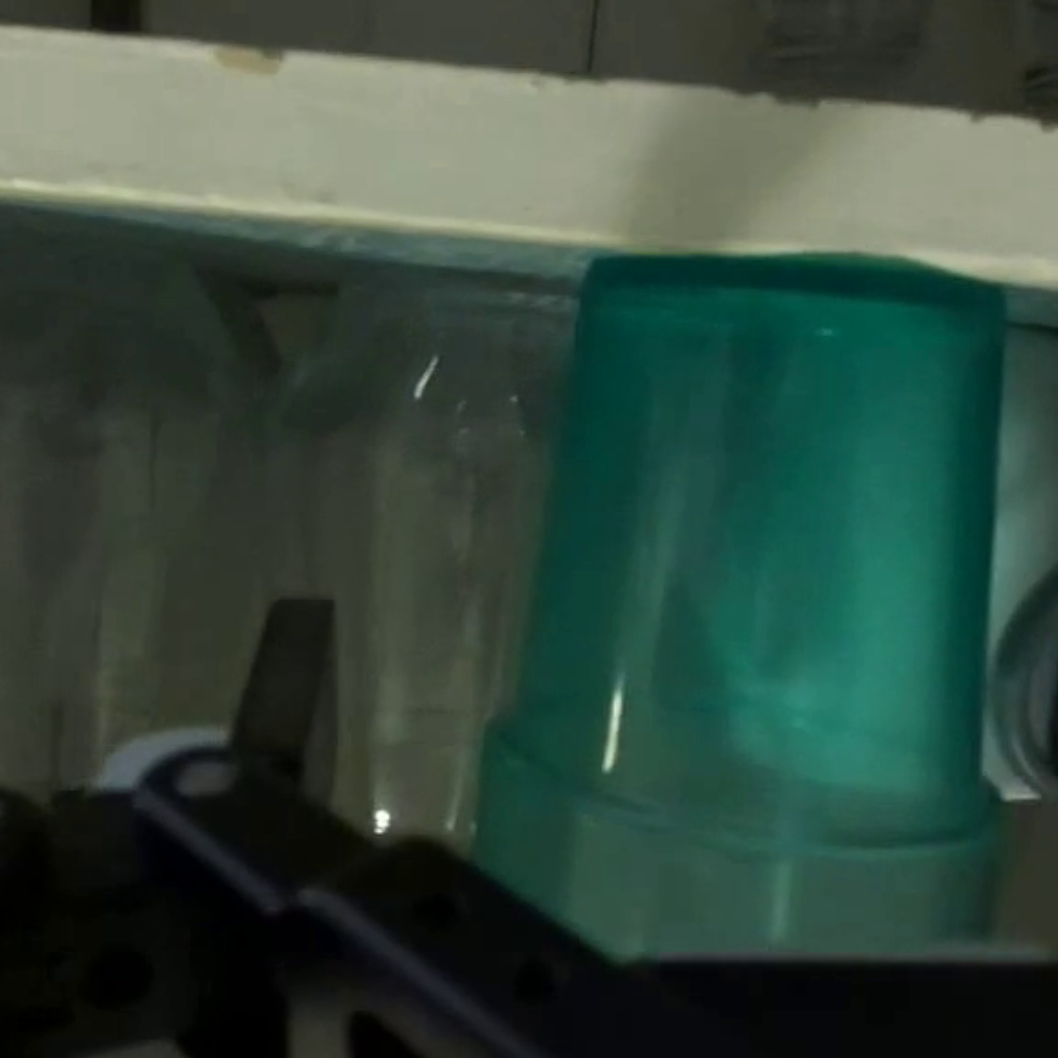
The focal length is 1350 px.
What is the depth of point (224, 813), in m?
0.111
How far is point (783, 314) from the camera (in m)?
0.189
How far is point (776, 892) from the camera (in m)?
0.189
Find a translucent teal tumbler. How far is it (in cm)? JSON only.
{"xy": [739, 805], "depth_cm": 19.1}
